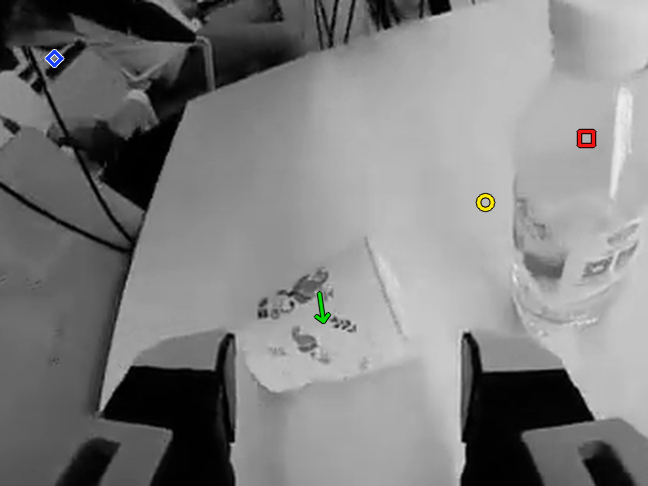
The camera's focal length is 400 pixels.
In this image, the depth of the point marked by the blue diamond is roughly 1500 millimetres.
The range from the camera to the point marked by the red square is 93 millimetres.
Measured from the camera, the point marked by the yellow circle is 261 millimetres away.
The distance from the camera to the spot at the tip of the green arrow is 183 millimetres.
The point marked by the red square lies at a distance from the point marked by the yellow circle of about 172 millimetres.
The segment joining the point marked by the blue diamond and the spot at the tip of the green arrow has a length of 2077 millimetres.
